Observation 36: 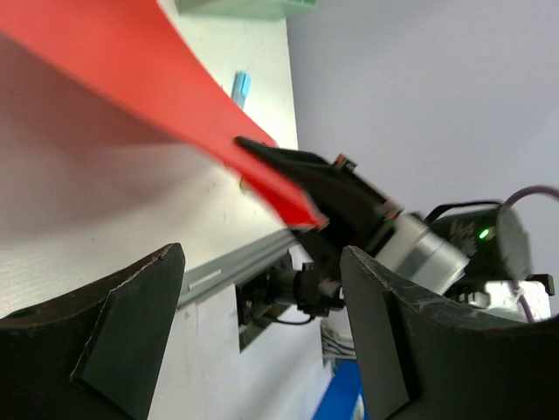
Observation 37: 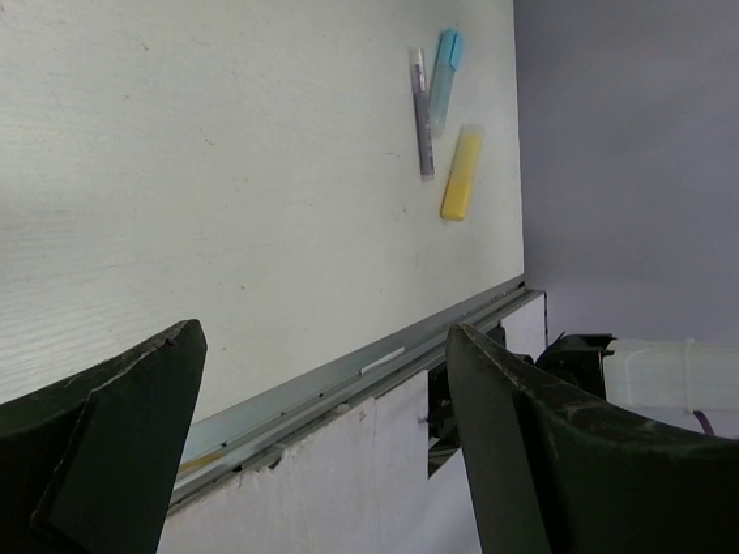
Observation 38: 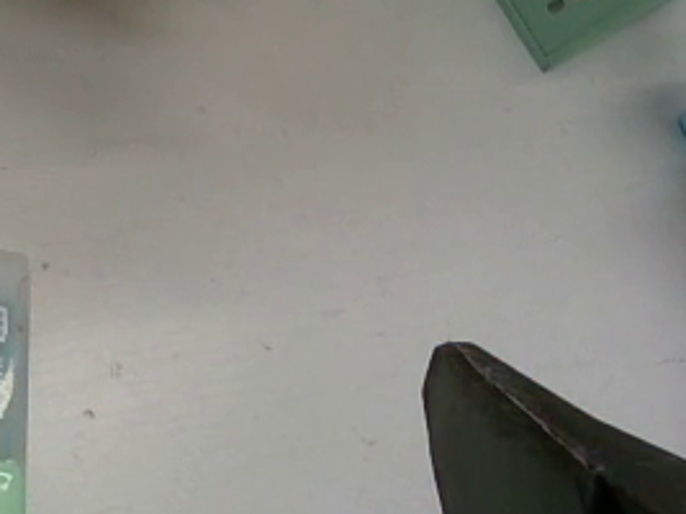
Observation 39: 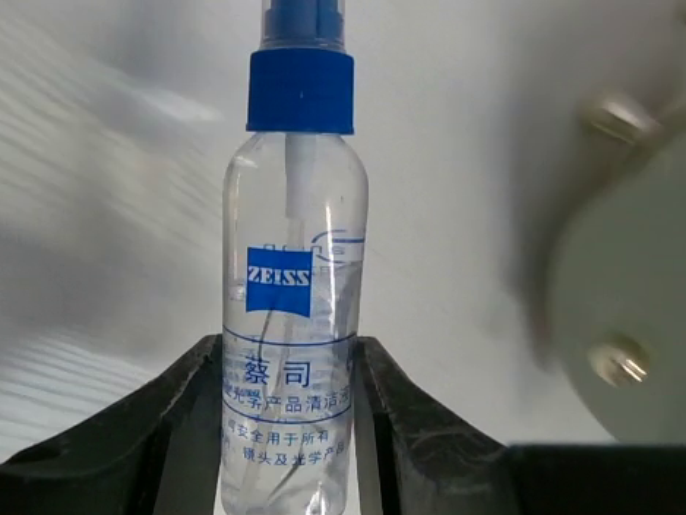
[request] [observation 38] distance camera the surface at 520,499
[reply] 113 mm.
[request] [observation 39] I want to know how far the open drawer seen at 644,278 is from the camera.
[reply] 270 mm.
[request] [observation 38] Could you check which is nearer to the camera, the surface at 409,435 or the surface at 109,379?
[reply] The surface at 109,379.
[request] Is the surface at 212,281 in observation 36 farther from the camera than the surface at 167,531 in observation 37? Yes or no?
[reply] Yes.
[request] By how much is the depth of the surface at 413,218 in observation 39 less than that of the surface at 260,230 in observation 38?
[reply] 197 mm.
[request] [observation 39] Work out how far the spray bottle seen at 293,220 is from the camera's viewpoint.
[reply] 114 mm.
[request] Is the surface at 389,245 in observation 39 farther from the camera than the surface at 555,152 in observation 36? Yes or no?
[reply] No.
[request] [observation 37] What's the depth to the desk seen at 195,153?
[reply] 277 mm.
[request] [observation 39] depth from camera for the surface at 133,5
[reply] 133 mm.
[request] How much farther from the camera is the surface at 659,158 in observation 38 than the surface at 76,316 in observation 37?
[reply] 370 mm.
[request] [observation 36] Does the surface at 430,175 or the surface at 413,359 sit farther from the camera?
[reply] The surface at 430,175.
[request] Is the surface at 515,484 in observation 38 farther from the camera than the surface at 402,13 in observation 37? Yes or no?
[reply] No.
